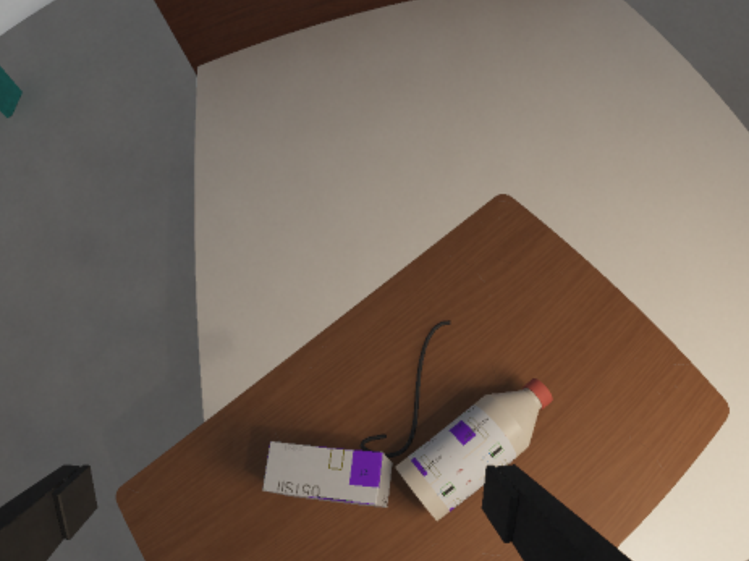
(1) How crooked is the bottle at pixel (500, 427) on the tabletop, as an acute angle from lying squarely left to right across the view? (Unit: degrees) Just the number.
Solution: 37
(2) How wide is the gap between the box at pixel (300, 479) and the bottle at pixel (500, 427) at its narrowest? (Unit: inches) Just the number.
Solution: 0.3
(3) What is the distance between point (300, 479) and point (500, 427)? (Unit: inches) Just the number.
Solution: 7.3
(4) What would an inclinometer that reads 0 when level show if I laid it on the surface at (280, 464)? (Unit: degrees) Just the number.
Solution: 0
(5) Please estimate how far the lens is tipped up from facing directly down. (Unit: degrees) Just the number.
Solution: 30
